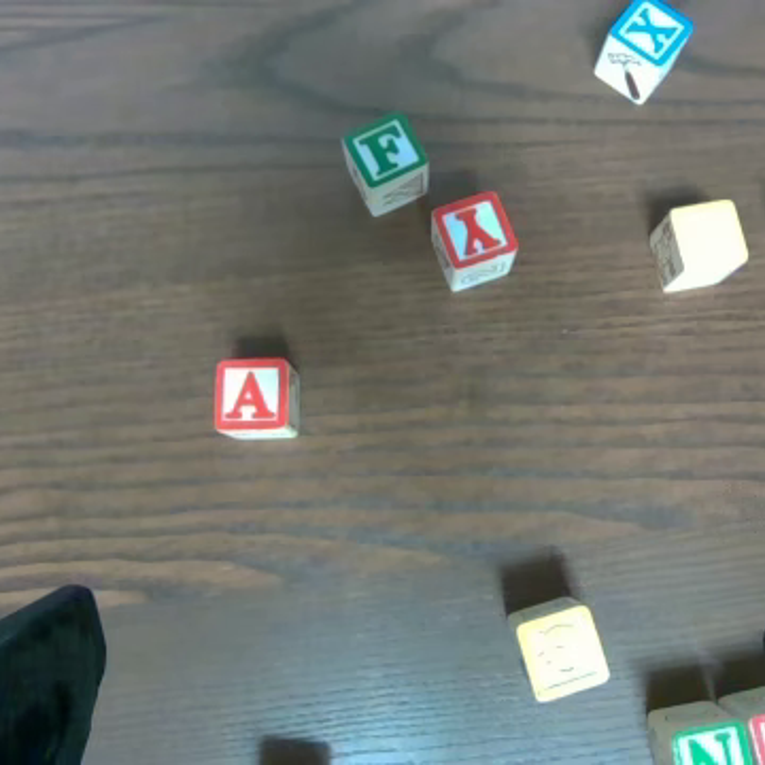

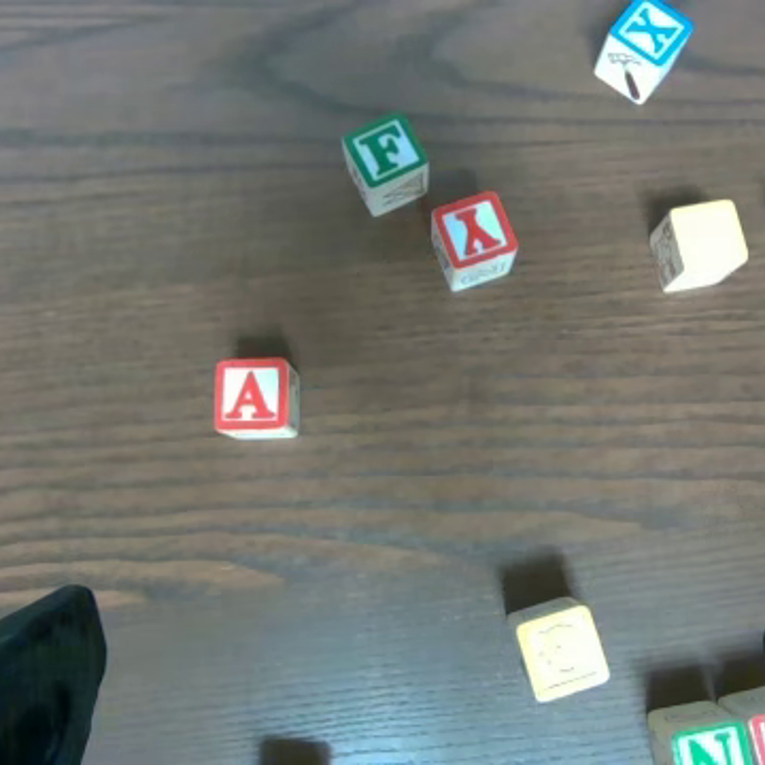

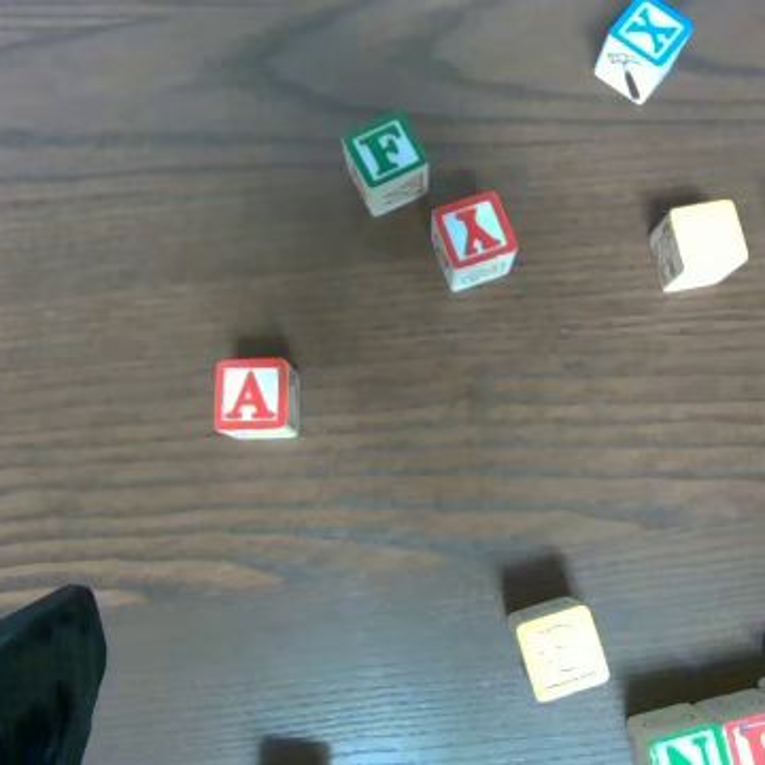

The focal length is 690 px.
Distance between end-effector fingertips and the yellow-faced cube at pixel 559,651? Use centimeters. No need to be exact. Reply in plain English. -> Something like 20 cm.
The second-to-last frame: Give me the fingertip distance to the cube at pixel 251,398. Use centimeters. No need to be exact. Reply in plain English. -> About 21 cm.
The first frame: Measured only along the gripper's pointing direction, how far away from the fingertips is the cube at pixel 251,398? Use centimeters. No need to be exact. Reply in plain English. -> That'd be 18 cm.
